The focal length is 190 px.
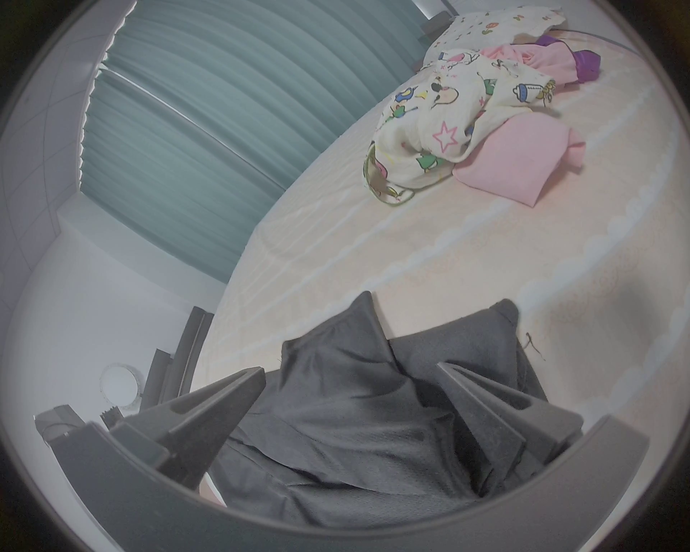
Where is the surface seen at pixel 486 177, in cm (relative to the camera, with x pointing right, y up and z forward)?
(12.2, 8.5, 12.5)

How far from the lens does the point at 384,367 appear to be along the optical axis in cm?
11.0

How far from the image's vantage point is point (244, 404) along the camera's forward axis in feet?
0.22

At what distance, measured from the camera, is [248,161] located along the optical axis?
49.32 inches

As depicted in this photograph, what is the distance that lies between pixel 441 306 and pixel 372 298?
67 mm

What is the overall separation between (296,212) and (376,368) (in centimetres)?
56.9

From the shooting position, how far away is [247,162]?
126.1 centimetres

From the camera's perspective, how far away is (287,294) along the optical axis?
0.32 meters

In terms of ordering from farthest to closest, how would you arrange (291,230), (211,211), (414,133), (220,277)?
(220,277), (211,211), (291,230), (414,133)

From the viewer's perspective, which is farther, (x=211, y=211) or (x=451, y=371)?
(x=211, y=211)

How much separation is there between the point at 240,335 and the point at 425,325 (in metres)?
0.44

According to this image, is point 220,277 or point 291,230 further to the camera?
point 220,277

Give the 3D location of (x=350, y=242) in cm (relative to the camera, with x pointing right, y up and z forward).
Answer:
(0.8, 4.7, 25.4)

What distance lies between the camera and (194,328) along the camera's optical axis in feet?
5.79

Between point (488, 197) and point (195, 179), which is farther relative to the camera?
point (195, 179)

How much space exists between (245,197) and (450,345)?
1.84 m

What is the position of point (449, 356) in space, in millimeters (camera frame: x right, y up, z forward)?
(60, -46, 93)

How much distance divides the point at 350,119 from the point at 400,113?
129.4cm

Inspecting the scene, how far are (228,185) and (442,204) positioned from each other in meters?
1.80

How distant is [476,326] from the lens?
0.09 m

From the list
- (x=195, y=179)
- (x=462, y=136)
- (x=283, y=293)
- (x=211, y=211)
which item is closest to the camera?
(x=462, y=136)

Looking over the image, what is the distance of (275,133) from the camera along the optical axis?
1.12 m

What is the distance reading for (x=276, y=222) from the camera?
2.625ft
